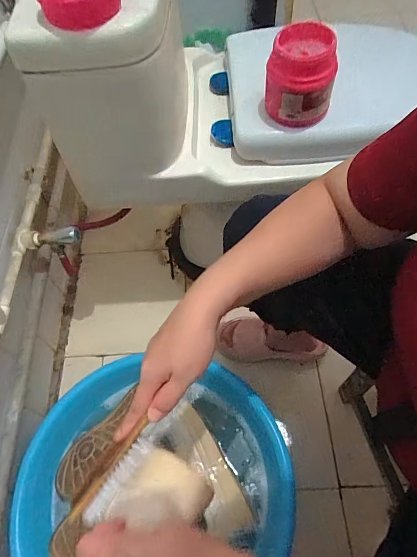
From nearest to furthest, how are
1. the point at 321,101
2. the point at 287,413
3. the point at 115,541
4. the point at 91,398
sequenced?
1. the point at 115,541
2. the point at 321,101
3. the point at 91,398
4. the point at 287,413

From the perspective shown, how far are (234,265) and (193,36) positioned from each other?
99.3 centimetres

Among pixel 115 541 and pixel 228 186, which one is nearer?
pixel 115 541

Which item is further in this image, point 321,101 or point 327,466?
point 327,466

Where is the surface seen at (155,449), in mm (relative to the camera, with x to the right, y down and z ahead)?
(-51, 164, 356)

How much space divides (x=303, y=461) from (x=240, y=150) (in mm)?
628

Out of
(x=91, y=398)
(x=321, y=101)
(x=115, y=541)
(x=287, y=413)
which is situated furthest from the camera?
(x=287, y=413)

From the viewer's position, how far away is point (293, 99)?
537 mm

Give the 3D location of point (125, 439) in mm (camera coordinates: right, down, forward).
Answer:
(-80, 156, 358)

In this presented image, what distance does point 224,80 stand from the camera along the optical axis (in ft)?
2.469

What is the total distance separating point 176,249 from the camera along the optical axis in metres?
1.078

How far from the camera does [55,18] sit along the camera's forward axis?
0.445 metres

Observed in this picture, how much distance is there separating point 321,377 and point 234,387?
0.837ft

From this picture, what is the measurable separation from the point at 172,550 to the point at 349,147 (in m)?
0.590

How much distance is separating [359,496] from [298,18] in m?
1.660

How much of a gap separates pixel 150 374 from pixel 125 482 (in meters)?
0.101

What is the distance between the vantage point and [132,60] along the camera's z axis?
17.57 inches

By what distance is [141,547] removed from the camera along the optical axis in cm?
28.2

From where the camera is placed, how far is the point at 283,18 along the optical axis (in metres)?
1.066

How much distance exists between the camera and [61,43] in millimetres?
425

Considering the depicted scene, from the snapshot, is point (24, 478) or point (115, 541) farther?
point (24, 478)

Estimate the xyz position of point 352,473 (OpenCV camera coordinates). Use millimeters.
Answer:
(291, 394, 748)

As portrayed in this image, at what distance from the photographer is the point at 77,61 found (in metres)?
0.438
